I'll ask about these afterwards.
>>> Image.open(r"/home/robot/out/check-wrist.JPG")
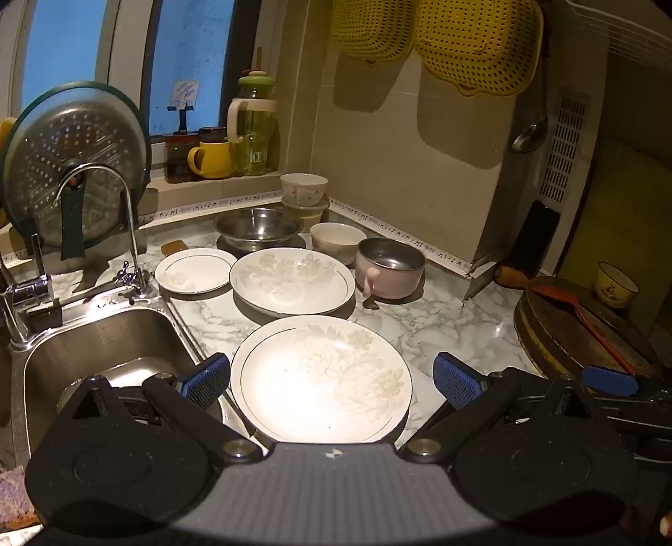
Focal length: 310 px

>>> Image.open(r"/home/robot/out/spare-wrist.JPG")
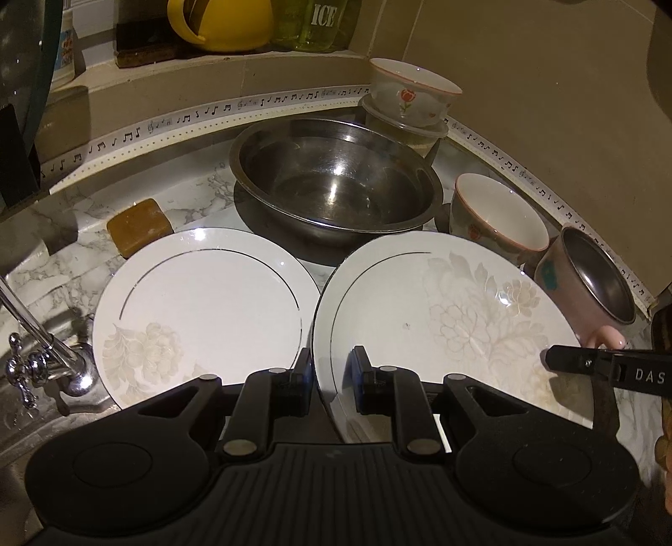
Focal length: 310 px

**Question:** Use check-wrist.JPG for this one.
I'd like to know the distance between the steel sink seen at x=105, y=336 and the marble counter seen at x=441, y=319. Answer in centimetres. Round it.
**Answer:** 59cm.

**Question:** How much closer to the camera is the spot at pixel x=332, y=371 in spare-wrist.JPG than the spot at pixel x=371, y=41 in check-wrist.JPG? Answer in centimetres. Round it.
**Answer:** 32cm.

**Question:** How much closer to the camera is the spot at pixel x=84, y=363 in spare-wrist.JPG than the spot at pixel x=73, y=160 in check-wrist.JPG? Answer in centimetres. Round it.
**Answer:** 19cm.

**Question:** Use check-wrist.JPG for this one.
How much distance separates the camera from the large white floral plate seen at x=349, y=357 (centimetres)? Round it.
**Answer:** 40cm.

